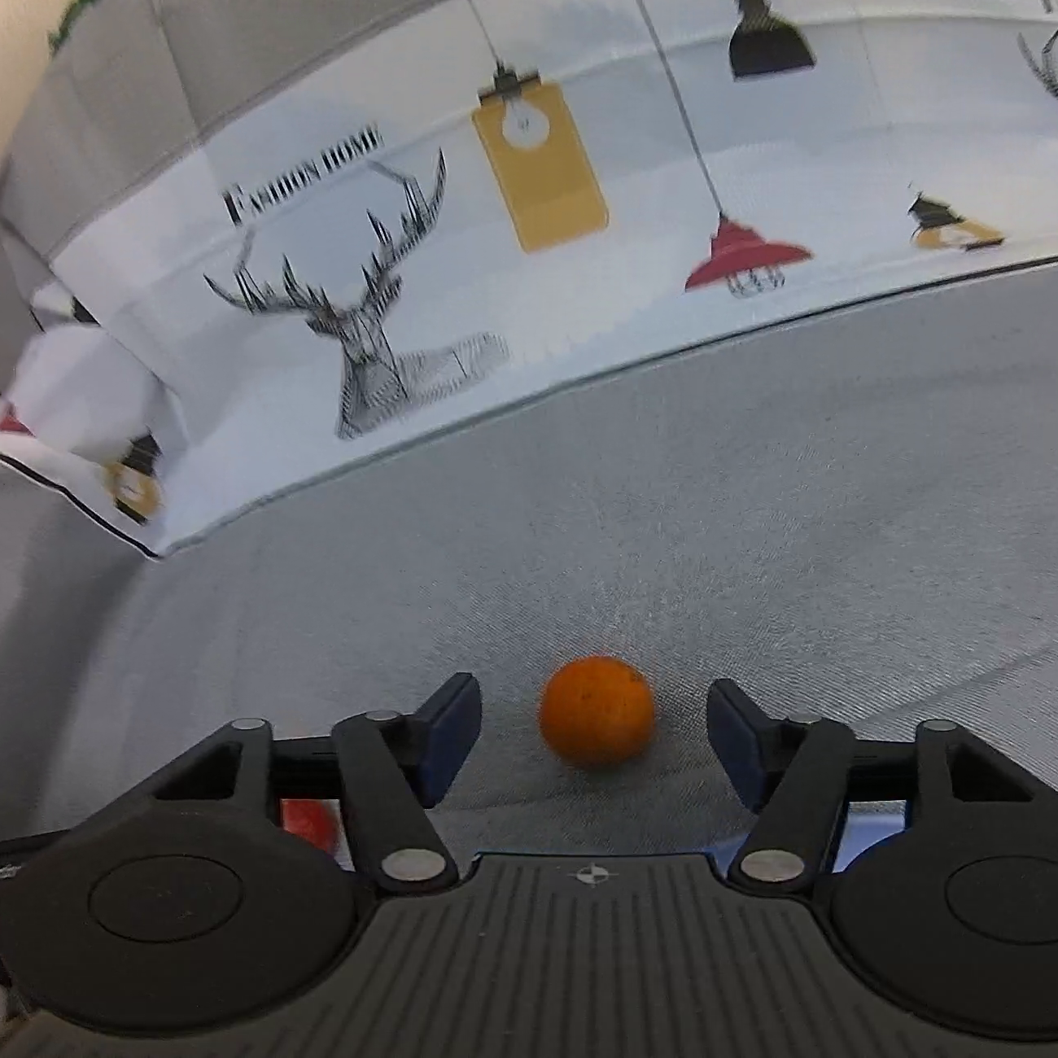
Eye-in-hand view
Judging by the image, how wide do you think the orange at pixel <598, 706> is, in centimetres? 3.7 centimetres
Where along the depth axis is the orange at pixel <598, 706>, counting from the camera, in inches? 7.3 inches
